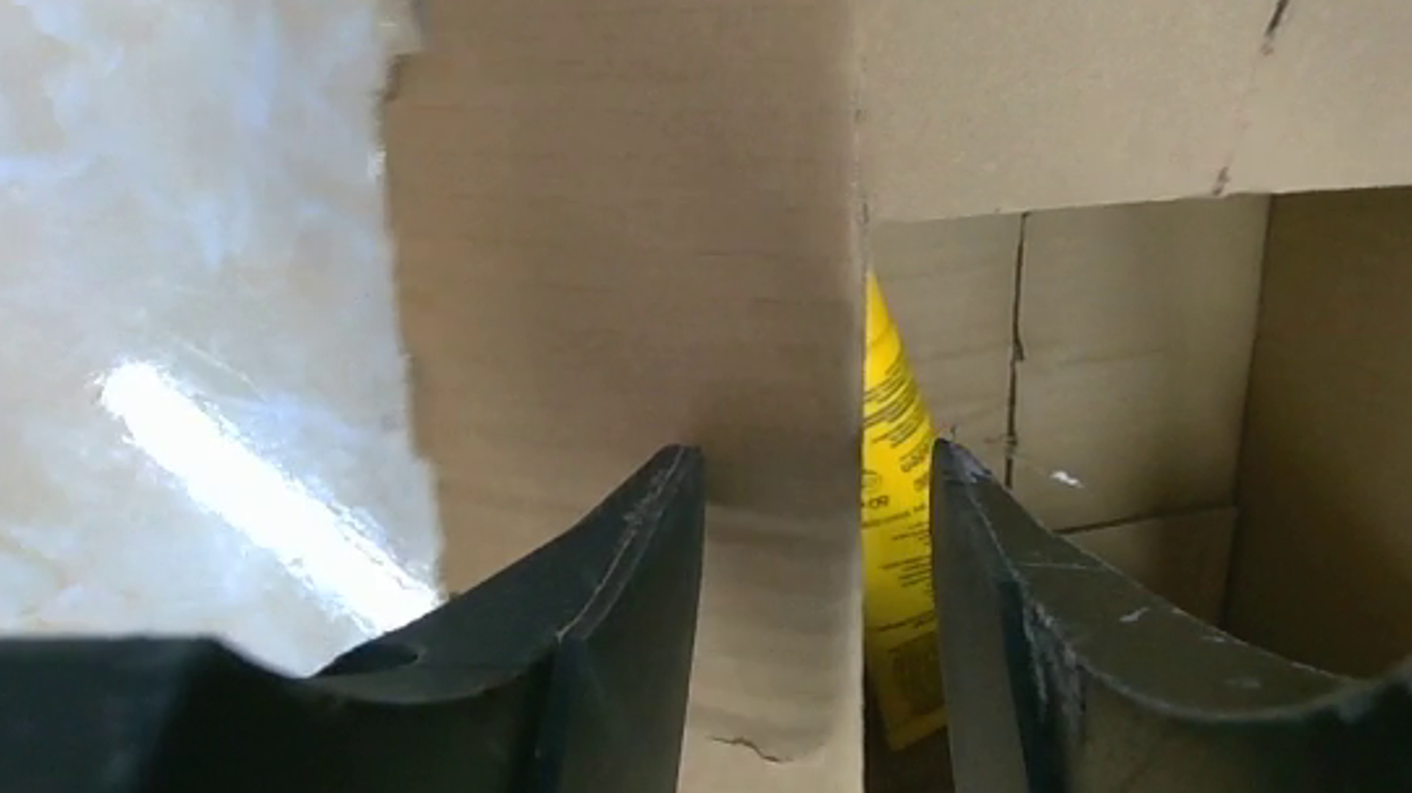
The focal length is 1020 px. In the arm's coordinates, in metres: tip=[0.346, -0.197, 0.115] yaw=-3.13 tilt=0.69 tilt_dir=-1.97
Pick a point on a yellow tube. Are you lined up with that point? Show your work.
Yellow tube: at (901, 627)
Where the gripper would land, going straight down: (813, 471)
Error right in the image ≈ 0.050 m
Error up in the image ≈ -0.081 m
Image right, in the arm's axes = (cos(yaw), sin(yaw)) = (cos(-3.13), sin(-3.13)) = (-1.000, -0.012)
Image up, in the arm's axes = (-sin(yaw), cos(yaw)) = (0.012, -1.000)
Move = error right × image right + error up × image up = 0.050 × (-1.000, -0.012) + (-0.081) × (0.012, -1.000) = (-0.051, 0.080) m
Goal = tip + move = (0.346, -0.197) + (-0.051, 0.080) = (0.295, -0.117) m
Length of the move = √((-0.051)² + 0.080²) = 0.095 m
Lined up (within 0.02 m)? 0.095 ≥ 0.02, so no
